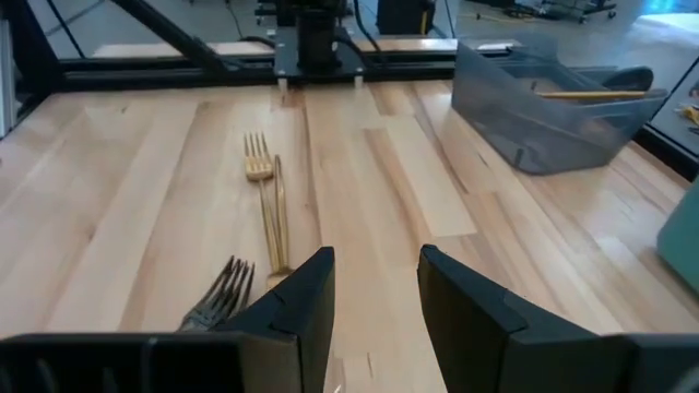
[request] Nearer to the end effector: the grey bin at (557, 109) or the gold fork at (262, 197)? Answer in a sentence.
[reply] Of the two candidates, the gold fork at (262, 197) and the grey bin at (557, 109), the one nearest the TCP is the gold fork.
